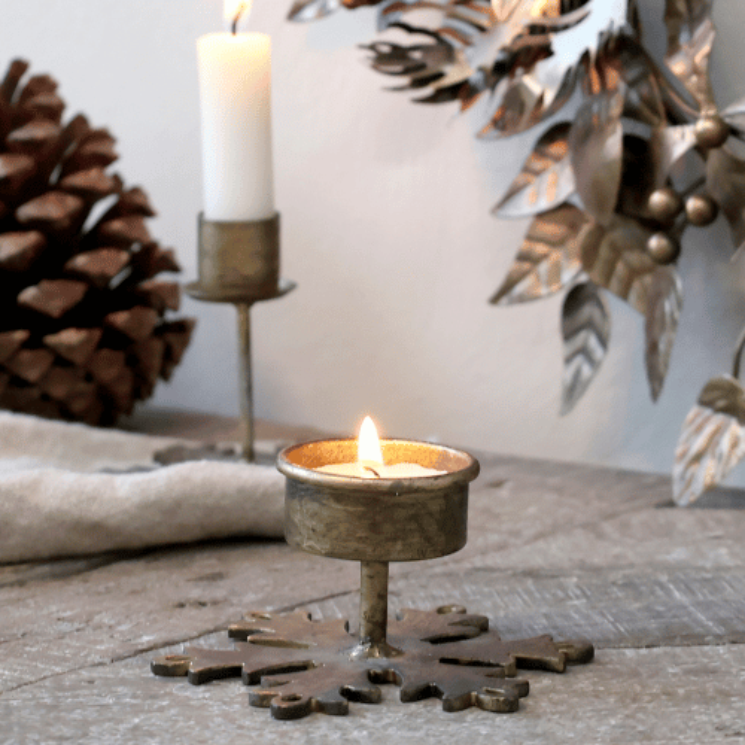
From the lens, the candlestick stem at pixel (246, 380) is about 52.9 cm away.
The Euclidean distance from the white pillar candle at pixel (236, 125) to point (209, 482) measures 11.6 cm.
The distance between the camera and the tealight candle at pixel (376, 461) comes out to 37.9 cm.
